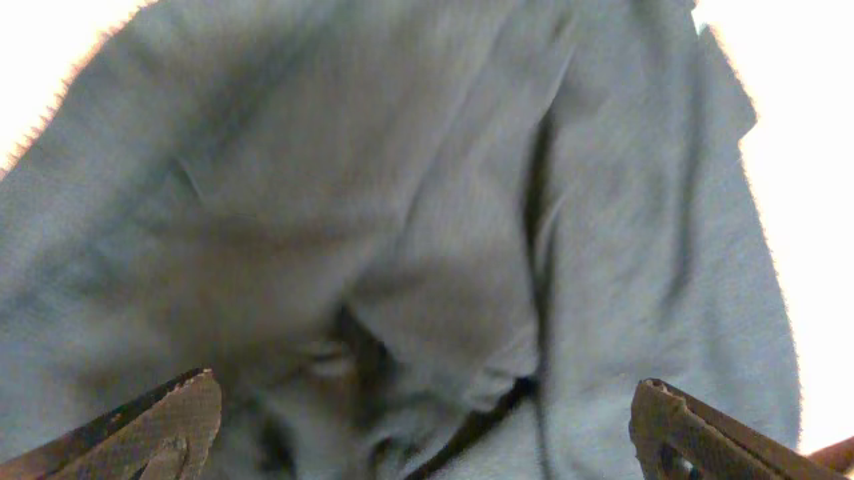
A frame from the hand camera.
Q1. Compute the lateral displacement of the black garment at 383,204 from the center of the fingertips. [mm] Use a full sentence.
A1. The left/right displacement of the black garment at 383,204 relative to the tool tip is 19mm to the left.

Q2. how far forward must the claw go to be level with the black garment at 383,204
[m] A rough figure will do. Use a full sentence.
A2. The approach depth from the fingertips to the black garment at 383,204 is about 0.10m.

